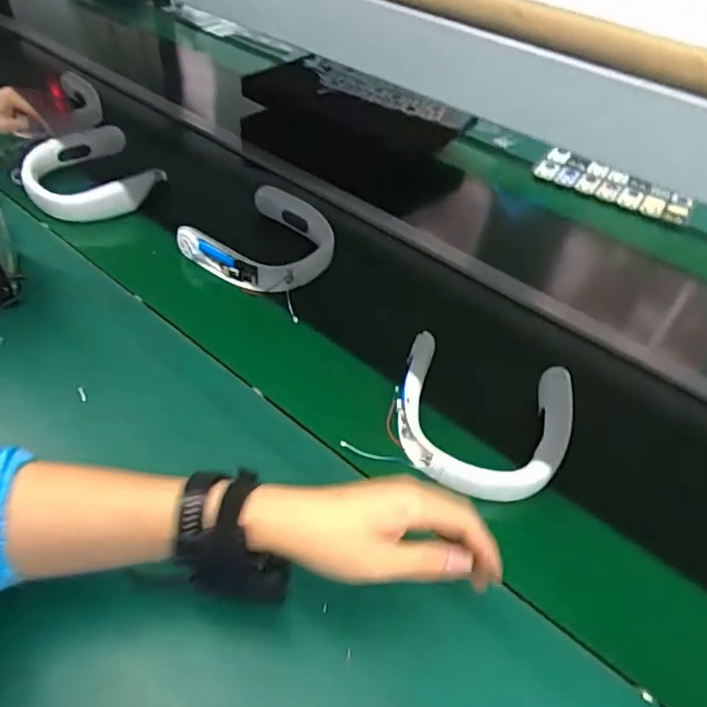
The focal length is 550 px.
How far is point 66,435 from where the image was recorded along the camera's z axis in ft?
2.03

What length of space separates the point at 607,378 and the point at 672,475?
28.3cm

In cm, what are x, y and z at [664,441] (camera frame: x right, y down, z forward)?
(70.0, 19.7, 124.5)

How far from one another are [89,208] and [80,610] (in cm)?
64.1

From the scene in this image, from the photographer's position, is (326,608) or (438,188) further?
(438,188)

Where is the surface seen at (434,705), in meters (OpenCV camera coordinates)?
(0.067, 0.290, 0.457)

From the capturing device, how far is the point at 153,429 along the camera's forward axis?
63.6 centimetres

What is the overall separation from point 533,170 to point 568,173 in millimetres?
75

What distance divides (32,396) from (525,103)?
2.035 ft

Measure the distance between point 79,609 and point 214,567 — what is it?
163 millimetres

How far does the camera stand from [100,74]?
4.285 feet

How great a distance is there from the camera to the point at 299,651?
48.0 cm

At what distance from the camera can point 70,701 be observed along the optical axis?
44.2 centimetres

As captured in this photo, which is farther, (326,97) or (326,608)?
(326,97)

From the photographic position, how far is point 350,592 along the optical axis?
51.1 cm

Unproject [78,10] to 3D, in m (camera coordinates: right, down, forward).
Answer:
(-1.008, -1.255, 2.025)

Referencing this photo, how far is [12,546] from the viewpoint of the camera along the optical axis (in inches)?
16.07

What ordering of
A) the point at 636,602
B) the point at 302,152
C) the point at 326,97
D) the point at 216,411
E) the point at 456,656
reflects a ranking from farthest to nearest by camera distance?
the point at 302,152
the point at 326,97
the point at 216,411
the point at 636,602
the point at 456,656

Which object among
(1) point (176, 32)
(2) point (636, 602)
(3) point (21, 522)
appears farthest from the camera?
(1) point (176, 32)

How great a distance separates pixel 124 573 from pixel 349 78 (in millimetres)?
1017

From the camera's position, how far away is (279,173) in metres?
1.11

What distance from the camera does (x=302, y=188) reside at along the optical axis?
108.5 centimetres
